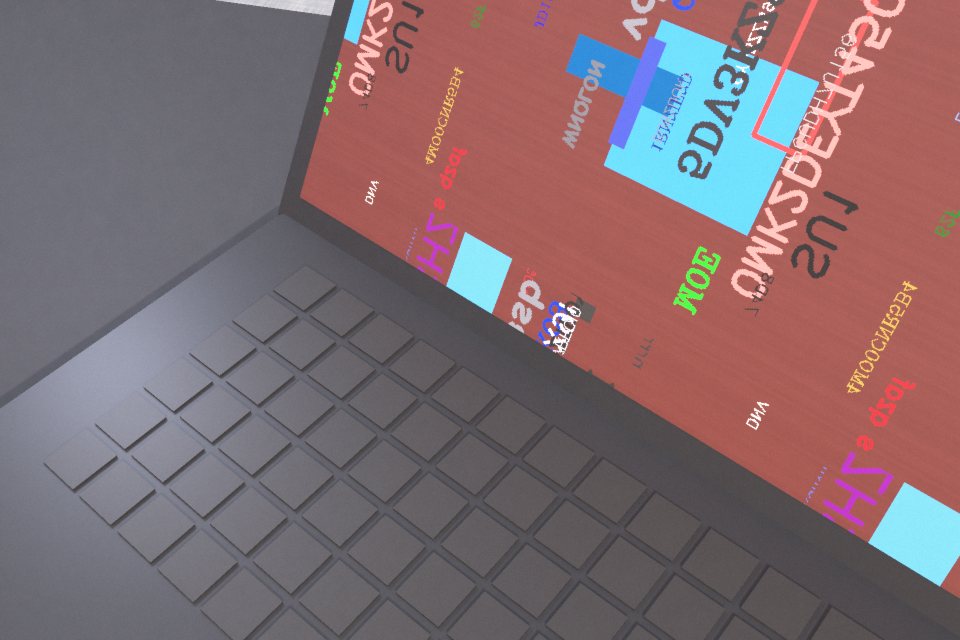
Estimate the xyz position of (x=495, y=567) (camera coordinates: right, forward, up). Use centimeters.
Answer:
(0.4, 27.8, -7.0)

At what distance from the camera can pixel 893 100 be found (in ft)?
0.827

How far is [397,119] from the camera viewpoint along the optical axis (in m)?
0.342

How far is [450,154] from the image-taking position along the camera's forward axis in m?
0.331

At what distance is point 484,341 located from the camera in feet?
1.098

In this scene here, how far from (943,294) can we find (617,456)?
10.4 cm

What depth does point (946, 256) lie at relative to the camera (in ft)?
0.822

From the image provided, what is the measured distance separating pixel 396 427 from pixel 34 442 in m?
0.114

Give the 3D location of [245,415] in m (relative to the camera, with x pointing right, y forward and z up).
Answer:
(-0.075, 0.314, -0.031)

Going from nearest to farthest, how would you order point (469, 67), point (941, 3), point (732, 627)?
point (941, 3) < point (732, 627) < point (469, 67)

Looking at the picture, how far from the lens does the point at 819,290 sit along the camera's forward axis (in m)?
0.270

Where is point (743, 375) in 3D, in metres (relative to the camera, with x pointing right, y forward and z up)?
(0.077, 0.285, -0.016)

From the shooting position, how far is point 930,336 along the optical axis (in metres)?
0.255

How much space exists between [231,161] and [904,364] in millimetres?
283

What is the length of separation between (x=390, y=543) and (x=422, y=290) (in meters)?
0.099

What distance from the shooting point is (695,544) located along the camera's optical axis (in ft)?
0.925

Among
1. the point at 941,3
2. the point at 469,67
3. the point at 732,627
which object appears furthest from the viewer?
the point at 469,67

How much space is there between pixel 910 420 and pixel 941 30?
10.0 centimetres

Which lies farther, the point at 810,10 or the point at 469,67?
the point at 469,67

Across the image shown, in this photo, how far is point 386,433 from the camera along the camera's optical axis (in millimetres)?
309

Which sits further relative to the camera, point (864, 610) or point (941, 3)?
point (864, 610)

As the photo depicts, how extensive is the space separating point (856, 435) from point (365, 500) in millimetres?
141

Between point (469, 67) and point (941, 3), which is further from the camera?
point (469, 67)
